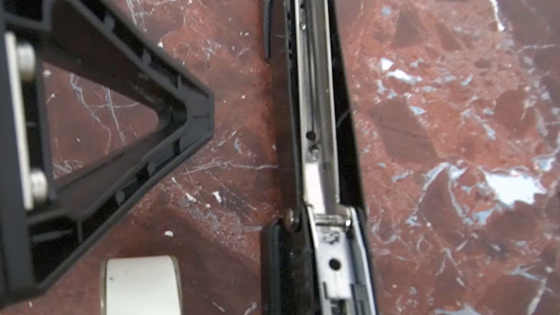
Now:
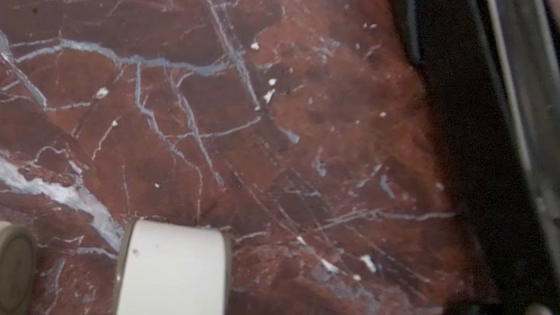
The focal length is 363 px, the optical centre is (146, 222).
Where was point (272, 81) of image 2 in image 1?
hidden
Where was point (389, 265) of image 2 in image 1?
[230, 198]
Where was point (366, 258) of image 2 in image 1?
[216, 193]
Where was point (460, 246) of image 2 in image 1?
[281, 187]
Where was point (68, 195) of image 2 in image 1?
hidden
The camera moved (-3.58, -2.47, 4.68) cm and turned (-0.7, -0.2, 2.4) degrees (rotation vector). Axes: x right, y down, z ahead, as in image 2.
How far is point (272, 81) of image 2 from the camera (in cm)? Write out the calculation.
Same point in image 1: hidden, so can't triangulate
Estimated depth ~ 12.8 cm
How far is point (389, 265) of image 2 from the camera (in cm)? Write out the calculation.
Same point in image 1: (230, 198)
Lens distortion: small
Corrected for the turn = (230, 198) rotated by (0.7, 0.2, -2.4) degrees = (230, 190)
Shift in x = 230 - 389 = -159 px
Pixels from centre = 230 - 146 = 84 px
Depth = (focal length * move right - pixels from centre * move ahead) / shift = (363 * (-3.58) - 84 * 4.68) / (-159) = (-1299.54 - 393.12) / (-159) = -1692.66 / (-159) = 10.6 cm
